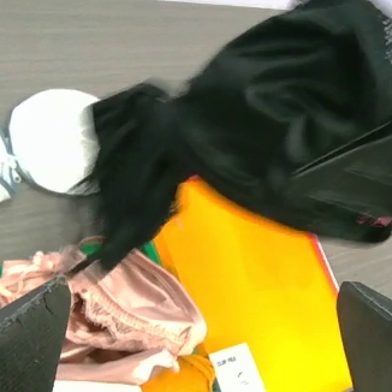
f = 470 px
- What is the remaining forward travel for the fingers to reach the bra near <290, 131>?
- 0.121m
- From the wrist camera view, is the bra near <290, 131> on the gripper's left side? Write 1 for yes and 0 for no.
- 0
